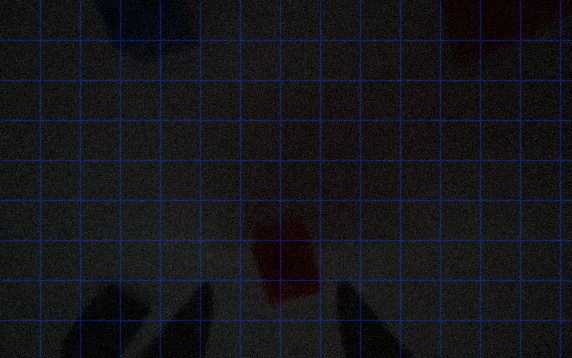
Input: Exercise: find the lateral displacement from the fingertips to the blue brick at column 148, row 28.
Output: 2.3 inches left
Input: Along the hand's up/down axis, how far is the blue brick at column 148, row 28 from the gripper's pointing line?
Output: 4.1 inches up
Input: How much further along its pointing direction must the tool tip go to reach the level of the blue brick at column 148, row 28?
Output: Roughly 1.7 inches
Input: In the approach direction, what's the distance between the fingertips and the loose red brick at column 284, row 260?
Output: Roughly 0.6 inches
